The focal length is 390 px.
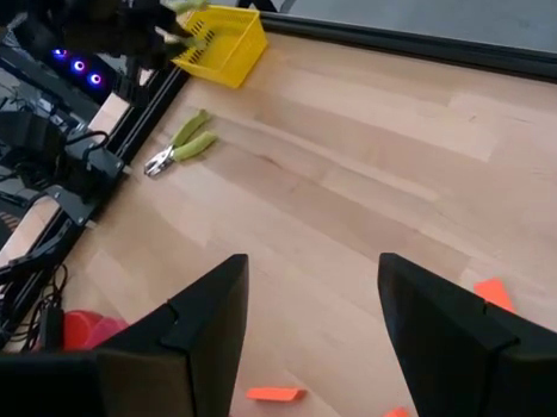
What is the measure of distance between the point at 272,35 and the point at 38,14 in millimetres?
336

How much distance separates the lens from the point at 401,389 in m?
0.338

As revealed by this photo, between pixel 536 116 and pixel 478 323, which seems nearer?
pixel 478 323

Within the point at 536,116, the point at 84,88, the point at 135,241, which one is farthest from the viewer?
the point at 84,88

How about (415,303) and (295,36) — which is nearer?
(415,303)

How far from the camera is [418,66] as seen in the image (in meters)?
0.460

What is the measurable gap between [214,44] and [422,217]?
0.482 m

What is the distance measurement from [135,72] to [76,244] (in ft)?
1.036

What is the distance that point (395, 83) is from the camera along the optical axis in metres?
0.465

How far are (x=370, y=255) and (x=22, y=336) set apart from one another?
56.1 centimetres

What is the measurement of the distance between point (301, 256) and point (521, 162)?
239 mm

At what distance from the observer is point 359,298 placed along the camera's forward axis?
15.19 inches

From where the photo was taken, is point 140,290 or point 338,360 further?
point 140,290

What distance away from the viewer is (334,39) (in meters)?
0.540

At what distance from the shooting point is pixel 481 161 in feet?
1.250

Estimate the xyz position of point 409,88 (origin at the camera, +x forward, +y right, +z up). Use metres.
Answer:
(0.453, 0.155, 0.141)

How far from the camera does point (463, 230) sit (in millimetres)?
364

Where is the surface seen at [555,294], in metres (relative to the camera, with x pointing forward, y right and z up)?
(0.311, 0.226, -0.071)

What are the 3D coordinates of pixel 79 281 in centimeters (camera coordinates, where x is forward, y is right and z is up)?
(60.1, -30.9, -11.4)

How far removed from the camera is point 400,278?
0.090 meters

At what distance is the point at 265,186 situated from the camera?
499mm

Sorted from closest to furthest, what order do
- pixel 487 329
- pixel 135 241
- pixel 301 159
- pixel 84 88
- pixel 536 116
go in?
pixel 487 329 < pixel 536 116 < pixel 301 159 < pixel 135 241 < pixel 84 88

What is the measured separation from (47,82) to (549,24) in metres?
2.405
